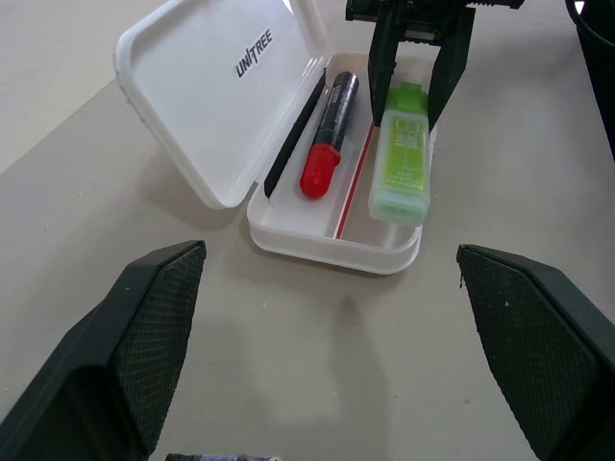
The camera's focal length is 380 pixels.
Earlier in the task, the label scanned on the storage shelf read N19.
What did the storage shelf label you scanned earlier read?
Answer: N19
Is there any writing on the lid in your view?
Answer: Yes, there is.
is the surface at [274, 38] further away than 82 mm from cam
Reply YES or NO.
Answer: YES
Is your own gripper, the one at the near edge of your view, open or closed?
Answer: Your gripper is open.
What's the z-distance of the point near [399, 158] from the camera? Give it in millimetres. Tell me briefly.
Answer: The depth is 176 mm.
Is the red marker near [327, 145] farther from the camera than the surface at [168, 107], or is it the other way around? Tell me briefly.
Answer: The red marker near [327, 145].
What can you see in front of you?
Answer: An open white case on a grey tabletop holds a red-capped marker, while another black gripper holds a small green-and-clear bottle over it.
